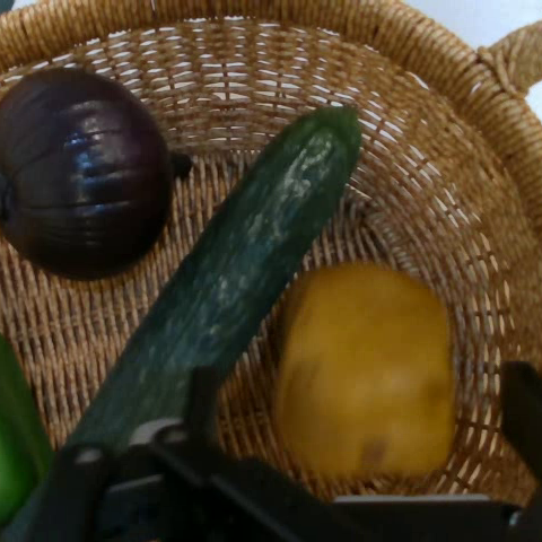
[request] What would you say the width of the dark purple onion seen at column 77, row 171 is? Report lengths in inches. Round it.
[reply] Just about 3 in.
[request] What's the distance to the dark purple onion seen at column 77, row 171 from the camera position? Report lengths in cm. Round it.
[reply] Approximately 24 cm.
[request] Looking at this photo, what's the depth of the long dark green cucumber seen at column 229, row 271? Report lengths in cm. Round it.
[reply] Its depth is about 25 cm.
